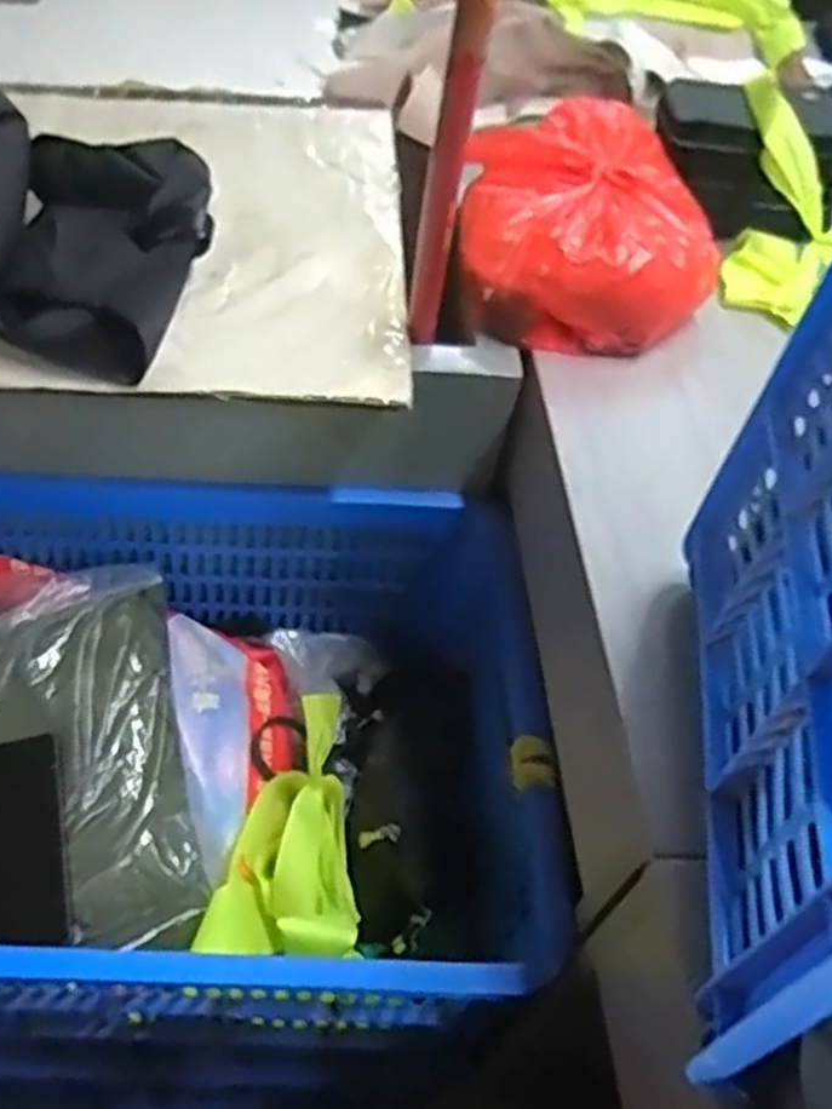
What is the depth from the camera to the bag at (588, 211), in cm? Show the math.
Opposite edges: (452, 257), (722, 256)
Actual size across the view ~ 22.3 cm
Size in pixels = sqrt((722 - 452)**2 + (257 - 256)**2) = 270 px
Focal length ~ 920 px
Depth = focal length * actual size / size in pixels = 920 * 22.3 / 270 = 76.0 cm
